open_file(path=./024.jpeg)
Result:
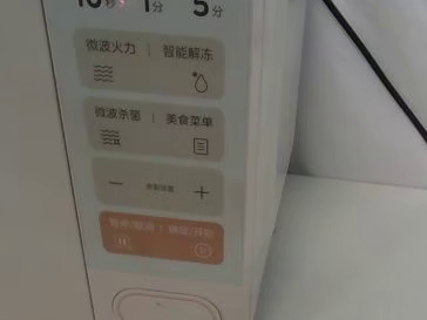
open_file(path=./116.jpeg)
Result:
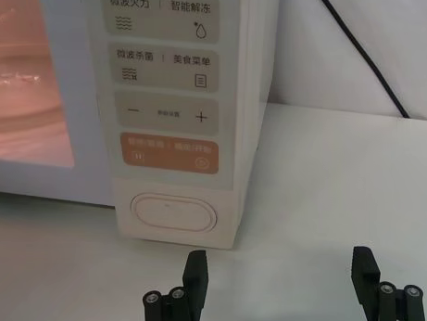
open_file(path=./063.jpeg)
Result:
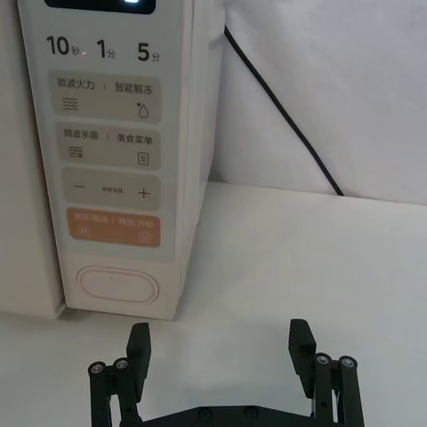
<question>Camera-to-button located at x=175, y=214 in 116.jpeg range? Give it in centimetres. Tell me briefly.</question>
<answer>It's roughly 24.0 centimeters from the lens.</answer>
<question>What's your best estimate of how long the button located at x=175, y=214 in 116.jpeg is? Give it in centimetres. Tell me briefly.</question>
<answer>It's about 5.6 centimeters long.</answer>
